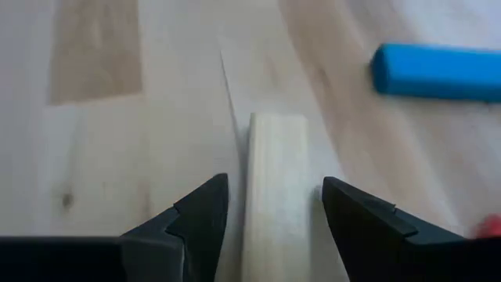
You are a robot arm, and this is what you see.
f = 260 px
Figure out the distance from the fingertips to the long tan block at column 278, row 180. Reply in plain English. Looks like 0.003 meters.
